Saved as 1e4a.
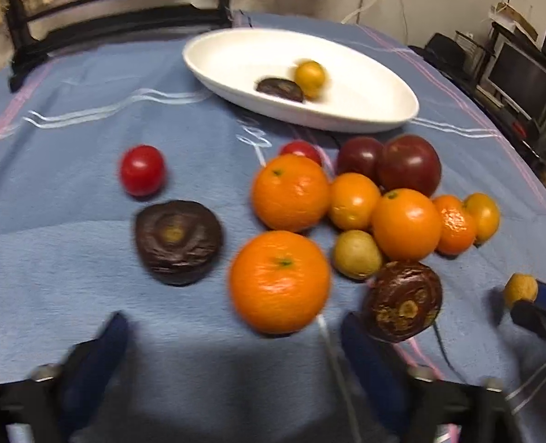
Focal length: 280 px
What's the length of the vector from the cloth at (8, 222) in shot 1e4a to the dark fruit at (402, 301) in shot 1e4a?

23.9 cm.

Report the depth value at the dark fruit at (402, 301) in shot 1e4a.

11.8 cm.

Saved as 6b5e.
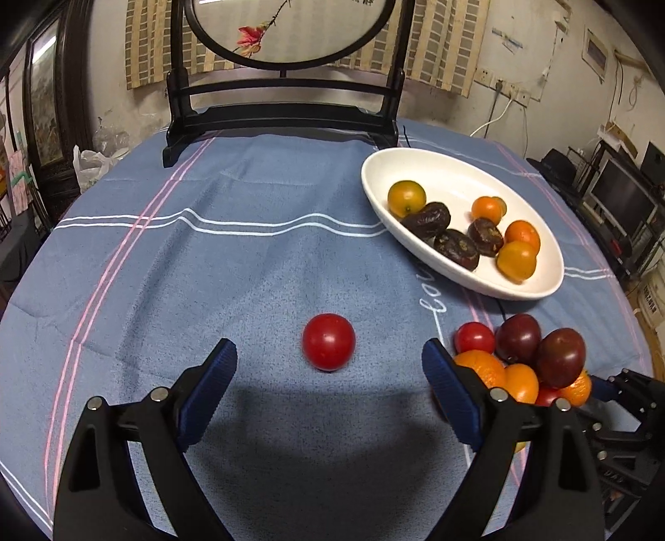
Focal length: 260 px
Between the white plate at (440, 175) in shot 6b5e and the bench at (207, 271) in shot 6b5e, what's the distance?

30.9 cm.

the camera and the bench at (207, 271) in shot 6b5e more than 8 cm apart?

Yep.

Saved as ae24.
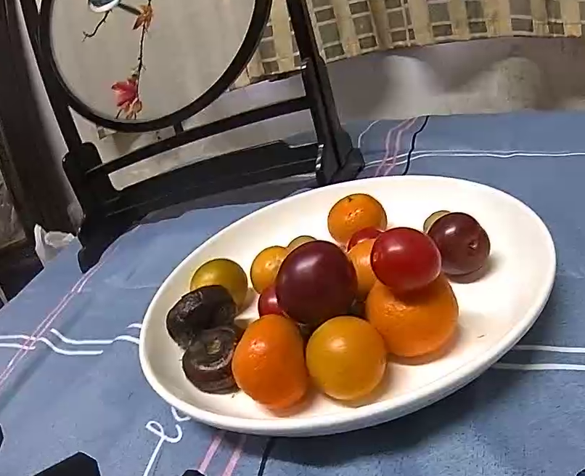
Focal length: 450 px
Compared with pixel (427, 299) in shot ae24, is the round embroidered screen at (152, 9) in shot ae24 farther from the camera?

Yep.

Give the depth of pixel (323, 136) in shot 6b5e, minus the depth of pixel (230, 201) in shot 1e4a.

21.6 cm.

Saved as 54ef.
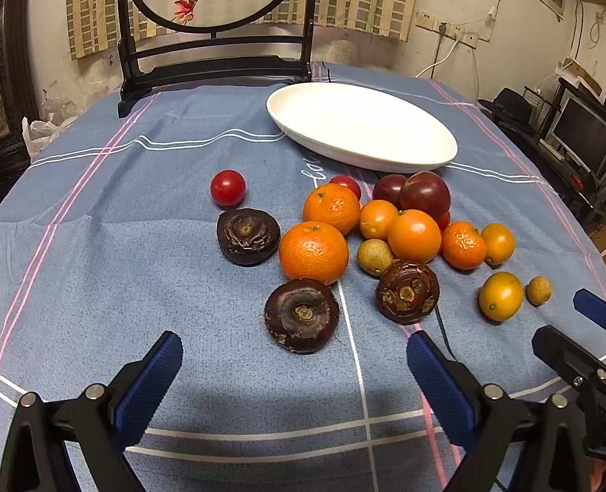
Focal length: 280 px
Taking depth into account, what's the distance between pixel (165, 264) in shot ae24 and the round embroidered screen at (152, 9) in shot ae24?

28.3 cm.

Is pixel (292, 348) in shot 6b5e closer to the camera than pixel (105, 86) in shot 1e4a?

Yep.

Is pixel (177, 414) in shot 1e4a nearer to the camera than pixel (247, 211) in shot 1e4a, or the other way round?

Pixel (177, 414) in shot 1e4a.

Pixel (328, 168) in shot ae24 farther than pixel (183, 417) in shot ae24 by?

19.6 cm.

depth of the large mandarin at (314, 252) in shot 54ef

16.3 cm.

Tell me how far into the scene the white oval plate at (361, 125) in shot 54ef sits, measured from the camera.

35.9 cm.

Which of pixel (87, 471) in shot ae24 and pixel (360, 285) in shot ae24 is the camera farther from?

Pixel (360, 285) in shot ae24.

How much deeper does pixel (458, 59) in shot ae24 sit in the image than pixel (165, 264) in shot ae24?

52.7 cm.

